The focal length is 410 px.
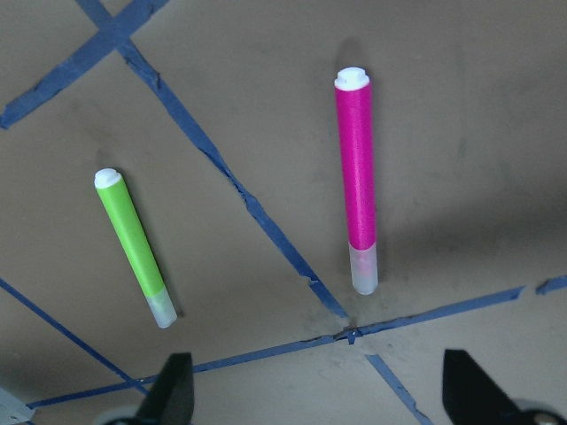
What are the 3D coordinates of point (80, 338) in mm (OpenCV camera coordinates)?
(-184, 114, 362)

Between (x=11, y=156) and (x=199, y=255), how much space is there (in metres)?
0.127

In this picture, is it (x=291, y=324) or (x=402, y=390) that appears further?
(x=402, y=390)

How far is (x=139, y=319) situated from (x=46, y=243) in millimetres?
91

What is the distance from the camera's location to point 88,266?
29.7 cm

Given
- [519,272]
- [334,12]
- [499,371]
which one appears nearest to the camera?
[334,12]

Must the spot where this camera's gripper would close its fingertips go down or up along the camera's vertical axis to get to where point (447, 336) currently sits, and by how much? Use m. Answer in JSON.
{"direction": "down", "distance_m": 0.026}

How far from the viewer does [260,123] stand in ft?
0.672

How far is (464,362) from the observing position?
13.3 cm

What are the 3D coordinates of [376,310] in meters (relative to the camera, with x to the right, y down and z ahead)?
(0.059, 0.067, 0.274)

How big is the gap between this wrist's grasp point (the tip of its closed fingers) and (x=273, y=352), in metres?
0.175

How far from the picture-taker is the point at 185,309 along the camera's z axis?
12.16 inches

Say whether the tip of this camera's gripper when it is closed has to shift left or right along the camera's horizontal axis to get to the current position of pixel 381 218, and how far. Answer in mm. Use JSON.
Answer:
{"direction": "right", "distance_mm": 41}

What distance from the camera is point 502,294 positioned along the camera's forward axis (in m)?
0.247

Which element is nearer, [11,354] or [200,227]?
[200,227]

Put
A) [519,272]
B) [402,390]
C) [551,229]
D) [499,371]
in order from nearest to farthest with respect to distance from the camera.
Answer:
1. [551,229]
2. [519,272]
3. [499,371]
4. [402,390]

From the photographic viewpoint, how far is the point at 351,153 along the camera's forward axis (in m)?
0.194

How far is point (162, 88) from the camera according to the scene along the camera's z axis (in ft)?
0.662

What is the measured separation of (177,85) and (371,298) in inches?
6.90

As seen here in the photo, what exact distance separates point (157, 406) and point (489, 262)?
0.196 m

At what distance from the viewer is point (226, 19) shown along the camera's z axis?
17.7cm

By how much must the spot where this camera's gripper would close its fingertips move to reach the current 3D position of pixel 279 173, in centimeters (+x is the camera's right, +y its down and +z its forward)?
(-1.6, -8.0, 6.2)

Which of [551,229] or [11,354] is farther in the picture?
[11,354]

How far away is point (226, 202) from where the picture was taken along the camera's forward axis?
0.784 feet

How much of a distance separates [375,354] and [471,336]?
7.0 centimetres

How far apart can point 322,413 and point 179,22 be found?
337 mm

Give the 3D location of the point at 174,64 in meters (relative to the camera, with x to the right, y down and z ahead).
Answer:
(-0.054, -0.069, 0.193)
